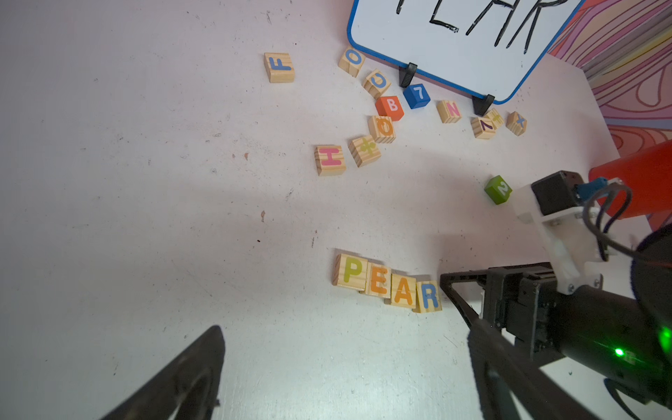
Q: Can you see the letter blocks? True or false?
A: True.
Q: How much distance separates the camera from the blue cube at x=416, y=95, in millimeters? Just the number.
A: 344
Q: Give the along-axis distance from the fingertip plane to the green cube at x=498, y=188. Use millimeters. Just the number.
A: 256
